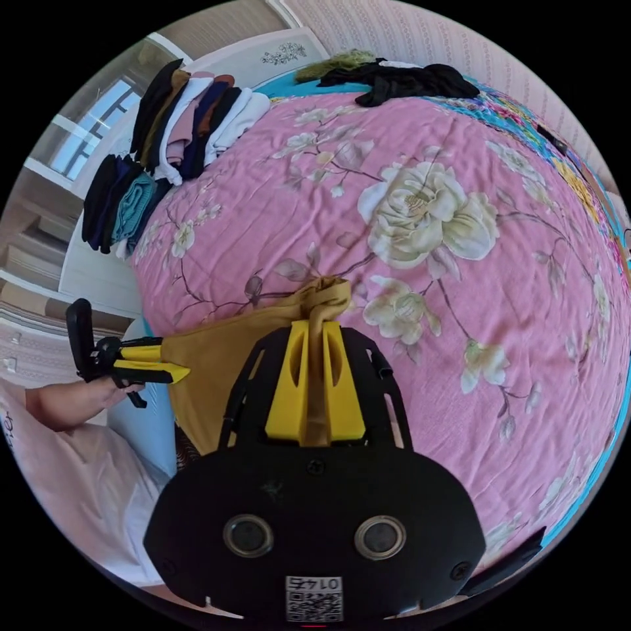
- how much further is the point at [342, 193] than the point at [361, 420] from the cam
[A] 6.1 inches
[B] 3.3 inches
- [A] 6.1 inches
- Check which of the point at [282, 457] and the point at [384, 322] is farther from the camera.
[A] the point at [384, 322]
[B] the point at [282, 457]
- [A] the point at [384, 322]
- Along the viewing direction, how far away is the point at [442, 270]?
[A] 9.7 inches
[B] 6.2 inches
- [B] 6.2 inches
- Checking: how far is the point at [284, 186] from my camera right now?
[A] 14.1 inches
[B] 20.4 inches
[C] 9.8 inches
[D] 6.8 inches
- [C] 9.8 inches
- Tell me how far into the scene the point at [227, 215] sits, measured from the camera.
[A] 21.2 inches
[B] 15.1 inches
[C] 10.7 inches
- [C] 10.7 inches
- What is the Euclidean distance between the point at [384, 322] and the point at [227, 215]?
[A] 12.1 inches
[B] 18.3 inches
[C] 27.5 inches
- [A] 12.1 inches
